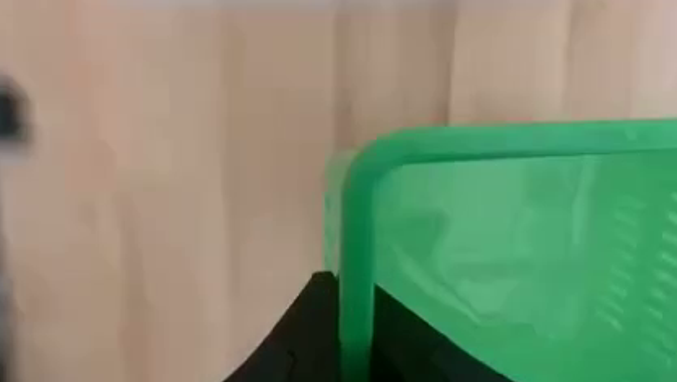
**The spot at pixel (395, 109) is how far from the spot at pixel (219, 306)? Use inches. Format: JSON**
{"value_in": 4.4}

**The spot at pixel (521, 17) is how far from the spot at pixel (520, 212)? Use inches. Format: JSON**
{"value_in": 3.0}

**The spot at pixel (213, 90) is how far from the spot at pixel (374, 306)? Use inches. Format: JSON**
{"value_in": 5.8}

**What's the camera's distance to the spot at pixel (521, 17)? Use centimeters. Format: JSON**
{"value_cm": 21.2}

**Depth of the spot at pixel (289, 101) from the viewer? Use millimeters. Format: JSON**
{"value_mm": 212}

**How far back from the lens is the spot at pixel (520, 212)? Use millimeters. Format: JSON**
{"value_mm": 196}

